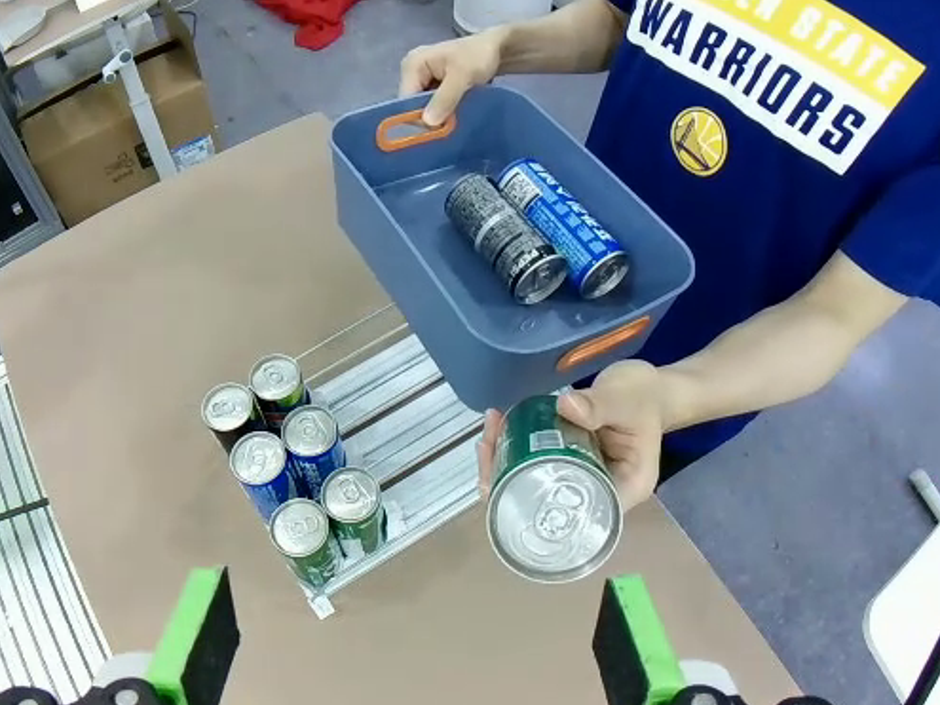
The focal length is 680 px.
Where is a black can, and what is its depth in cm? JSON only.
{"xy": [496, 236], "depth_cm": 52.8}
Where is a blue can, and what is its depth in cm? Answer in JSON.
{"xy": [559, 228], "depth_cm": 53.1}
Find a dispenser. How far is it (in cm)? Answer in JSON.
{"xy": [416, 422], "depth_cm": 76.7}
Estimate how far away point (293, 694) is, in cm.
63.7
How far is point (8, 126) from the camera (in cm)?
155.6
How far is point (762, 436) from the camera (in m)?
1.727
